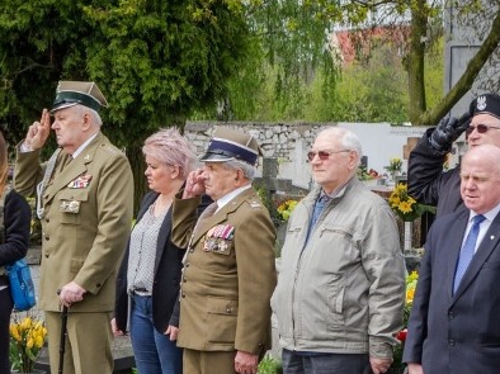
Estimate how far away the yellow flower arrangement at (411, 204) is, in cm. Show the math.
Opposite edges: (396, 184), (433, 214)
Actual span: about 33.2 cm
Apparent span = sqrt((433 - 396)^2 + (214 - 184)^2) = 48 px
Focal length: about 1410 px
Distance = focal length * actual span / apparent span = 1410 * 33.2 / 48 = 975.3 cm
